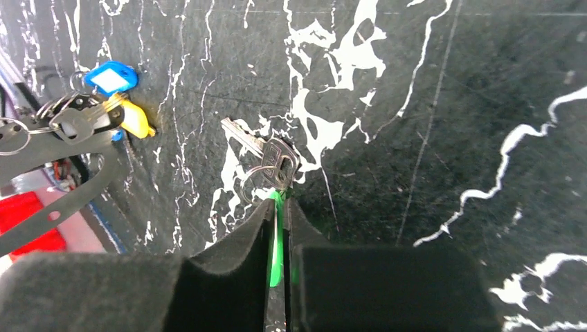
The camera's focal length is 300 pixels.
**Question:** how far in front of the tool tip is the blue key tag near [109, 77], along the approach
**Answer:** approximately 4.0 inches

**Question:** Give the lateral move that would center the gripper on the blue key tag near [109, 77].
**Answer:** 4.7 inches to the left

